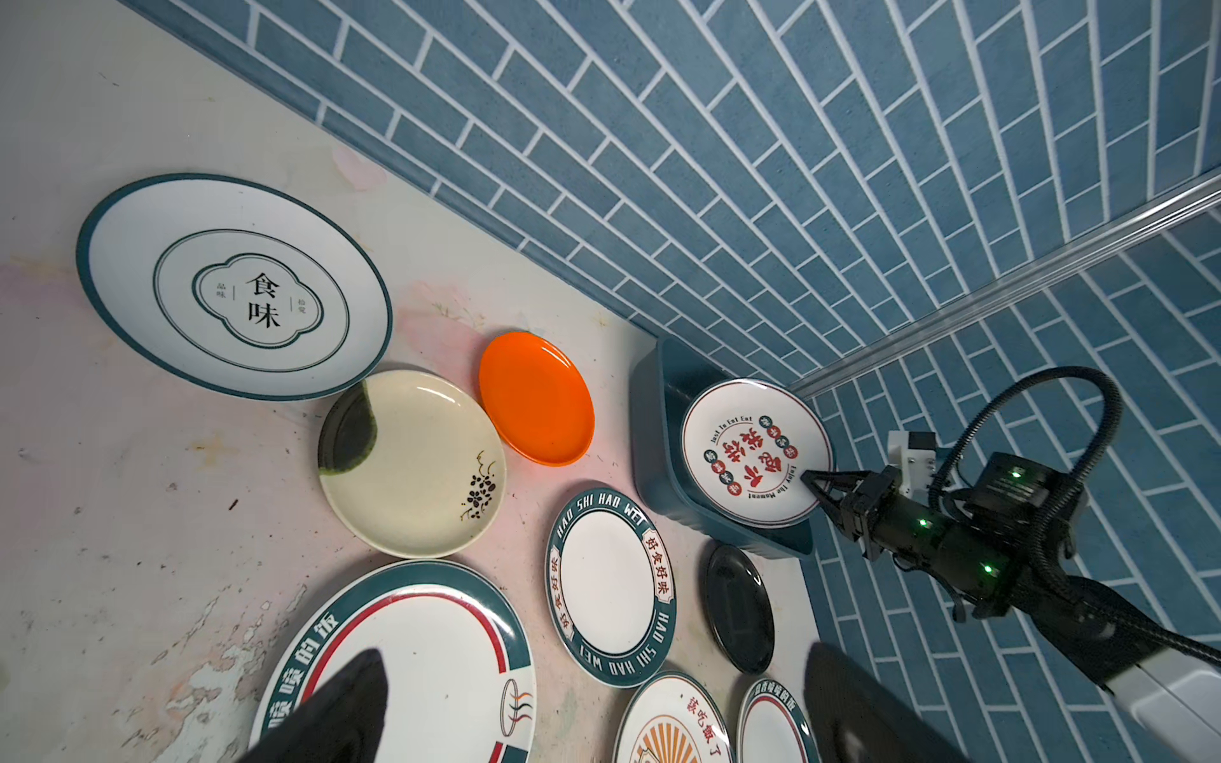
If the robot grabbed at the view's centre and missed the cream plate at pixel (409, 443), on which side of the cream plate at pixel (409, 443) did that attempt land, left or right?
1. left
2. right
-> 2. right
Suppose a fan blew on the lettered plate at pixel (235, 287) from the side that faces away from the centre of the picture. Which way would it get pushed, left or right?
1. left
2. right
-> 2. right
